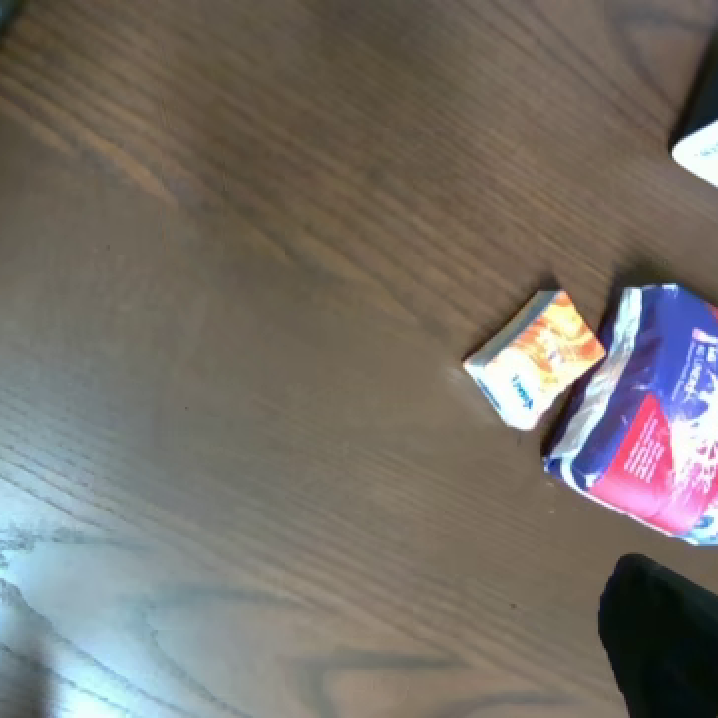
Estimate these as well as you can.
Prompt: How much left-right adjustment before the fingers are lined up with the orange snack packet?
Response: In the left-right direction, the orange snack packet is displaced from the claw by 15.2cm to the right.

Prompt: how far is the orange snack packet in front of gripper along the direction its pointing
Response: Counting only the direction the gripper points, the orange snack packet is ahead of the jaw tips by 27.7cm.

